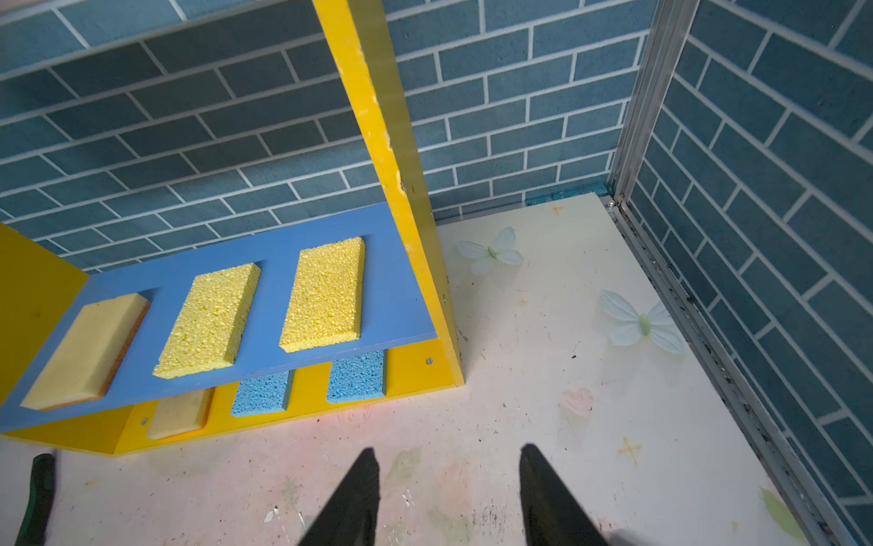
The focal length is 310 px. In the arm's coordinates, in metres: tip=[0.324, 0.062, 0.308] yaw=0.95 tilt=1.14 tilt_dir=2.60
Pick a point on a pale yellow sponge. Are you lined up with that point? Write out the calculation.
Pale yellow sponge: pixel (201, 347)
Going straight down, the gripper lands at: (493, 519)
Offset right in the image ≈ -0.275 m
Offset up in the image ≈ 0.132 m
Image right, in the arm's axes = (cos(yaw), sin(yaw)) = (cos(0.95), sin(0.95)) = (0.582, 0.813)
Image up, in the arm's axes = (-sin(yaw), cos(yaw)) = (-0.813, 0.582)
Move = offset right * image right + offset up * image up = -0.275 * (0.582, 0.813) + 0.132 * (-0.813, 0.582) = (-0.267, -0.147) m
New position = tip + move = (0.324, 0.062) + (-0.267, -0.147) = (0.057, -0.085) m
Distance to move = sqrt((-0.267)^2 + (-0.147)^2) = 0.305 m
Lined up (within 0.02 m)? 0.305 >= 0.02, so no
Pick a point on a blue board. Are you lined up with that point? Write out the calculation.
Blue board: pixel (395, 319)
Going straight down, the gripper lands at: (493, 519)
Offset right in the image ≈ -0.073 m
Offset up in the image ≈ 0.149 m
Image right, in the arm's axes = (cos(yaw), sin(yaw)) = (cos(0.95), sin(0.95)) = (0.582, 0.813)
Image up, in the arm's axes = (-sin(yaw), cos(yaw)) = (-0.813, 0.582)
Move = offset right * image right + offset up * image up = -0.073 * (0.582, 0.813) + 0.149 * (-0.813, 0.582) = (-0.164, 0.027) m
New position = tip + move = (0.324, 0.062) + (-0.164, 0.027) = (0.160, 0.089) m
Distance to move = sqrt((-0.164)^2 + 0.027^2) = 0.166 m
Lined up (within 0.02 m)? 0.166 >= 0.02, so no
